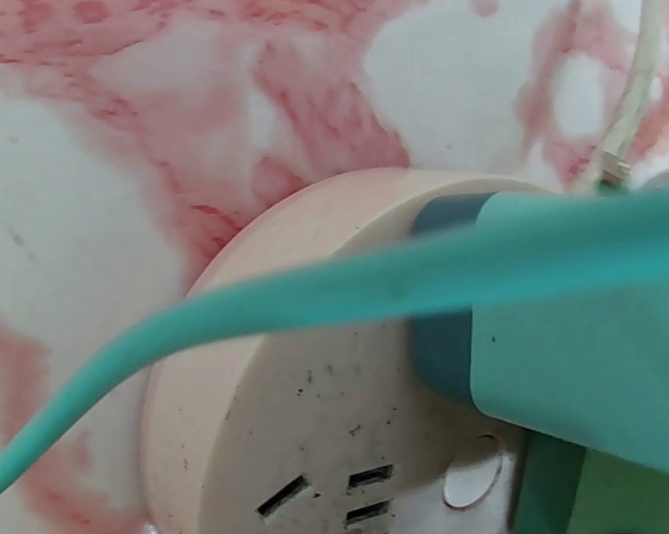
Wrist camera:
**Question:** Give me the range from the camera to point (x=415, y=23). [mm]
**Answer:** 113 millimeters from the camera.

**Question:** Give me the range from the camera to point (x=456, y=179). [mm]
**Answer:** 82 millimeters from the camera.

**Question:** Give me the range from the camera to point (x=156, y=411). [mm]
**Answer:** 86 millimeters from the camera.

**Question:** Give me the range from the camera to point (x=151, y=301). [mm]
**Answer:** 90 millimeters from the camera.

